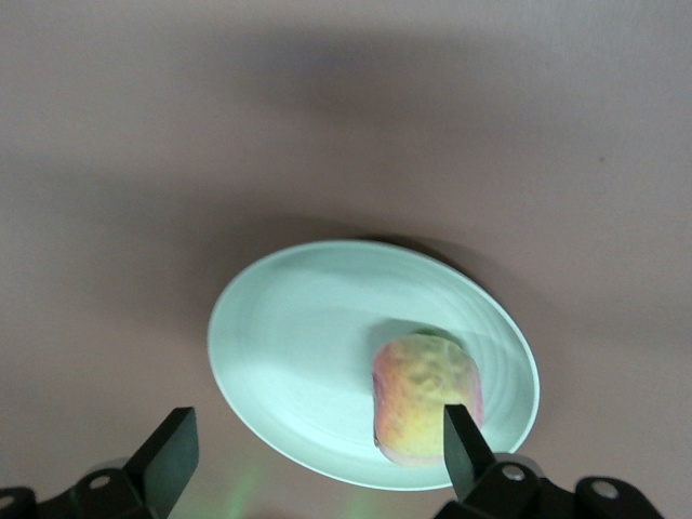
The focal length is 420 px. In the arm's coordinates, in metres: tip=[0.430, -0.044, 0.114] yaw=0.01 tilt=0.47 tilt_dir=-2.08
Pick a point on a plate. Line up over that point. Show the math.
Plate: pixel (301, 321)
Spot straight below the gripper: (372, 270)
Error right in the image ≈ -0.049 m
Error up in the image ≈ -0.047 m
Image right, in the arm's axes = (cos(yaw), sin(yaw)) = (cos(0.01), sin(0.01)) = (1.000, 0.010)
Image up, in the arm's axes = (-sin(yaw), cos(yaw)) = (-0.010, 1.000)
Move = error right * image right + error up * image up = -0.049 * (1.000, 0.010) + (-0.047) * (-0.010, 1.000) = (-0.049, -0.047) m
New position = tip + move = (0.430, -0.044) + (-0.049, -0.047) = (0.381, -0.091) m
Length of the move = sqrt((-0.049)^2 + (-0.047)^2) = 0.068 m
Lined up already (within 0.02 m)? 0.068 >= 0.02, so no
